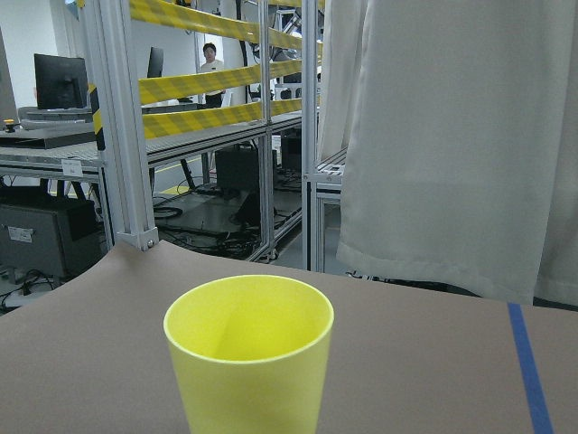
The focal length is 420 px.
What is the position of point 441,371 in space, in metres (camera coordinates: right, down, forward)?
(0.107, 0.107, 0.295)

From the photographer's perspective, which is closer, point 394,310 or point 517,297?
point 394,310

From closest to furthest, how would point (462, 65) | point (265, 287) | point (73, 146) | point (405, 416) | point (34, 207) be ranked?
1. point (265, 287)
2. point (405, 416)
3. point (462, 65)
4. point (73, 146)
5. point (34, 207)

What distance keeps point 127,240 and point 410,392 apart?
33.9 centimetres

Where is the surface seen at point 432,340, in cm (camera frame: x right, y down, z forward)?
(11.3, 9.6, 33.1)

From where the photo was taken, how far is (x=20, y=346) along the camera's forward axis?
1.089ft

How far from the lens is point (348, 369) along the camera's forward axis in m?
0.30

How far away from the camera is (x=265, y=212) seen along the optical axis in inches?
95.16

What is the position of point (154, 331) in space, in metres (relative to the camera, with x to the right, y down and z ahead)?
(-0.113, 0.094, 0.352)

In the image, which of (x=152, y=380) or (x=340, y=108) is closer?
(x=152, y=380)

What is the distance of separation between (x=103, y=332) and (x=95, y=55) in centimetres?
26.5

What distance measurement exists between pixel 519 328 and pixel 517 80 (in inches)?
24.42

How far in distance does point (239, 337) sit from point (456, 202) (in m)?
0.80

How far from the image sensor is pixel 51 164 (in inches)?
52.53

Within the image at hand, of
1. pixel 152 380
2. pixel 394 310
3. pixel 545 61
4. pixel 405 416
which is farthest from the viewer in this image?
pixel 545 61

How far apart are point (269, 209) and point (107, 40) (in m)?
2.02

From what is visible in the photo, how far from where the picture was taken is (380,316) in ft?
1.21

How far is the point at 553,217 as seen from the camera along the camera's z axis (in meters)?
0.85

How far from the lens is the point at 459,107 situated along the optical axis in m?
0.87

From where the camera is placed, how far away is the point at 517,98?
0.80 m

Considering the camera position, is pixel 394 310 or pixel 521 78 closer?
pixel 394 310

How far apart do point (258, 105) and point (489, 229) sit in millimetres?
1561

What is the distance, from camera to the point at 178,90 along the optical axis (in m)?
1.56
